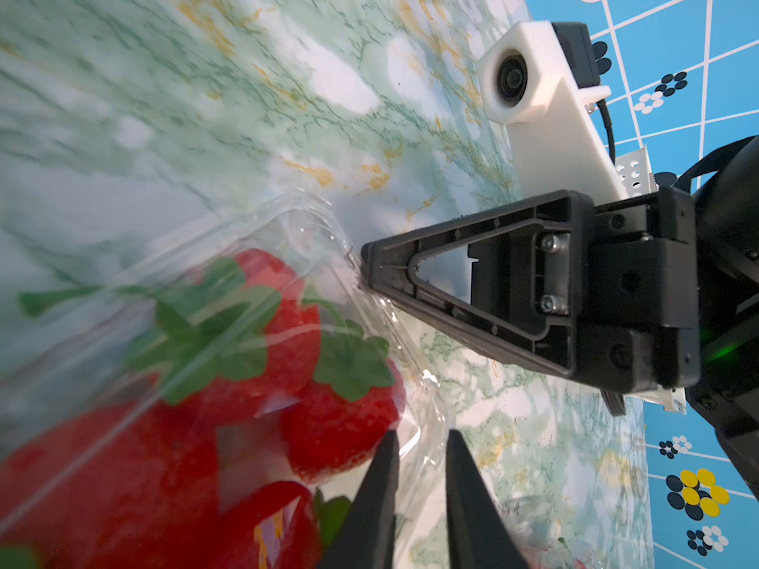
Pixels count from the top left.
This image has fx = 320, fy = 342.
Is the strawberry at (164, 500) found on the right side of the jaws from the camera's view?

no

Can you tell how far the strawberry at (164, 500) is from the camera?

2.8 inches

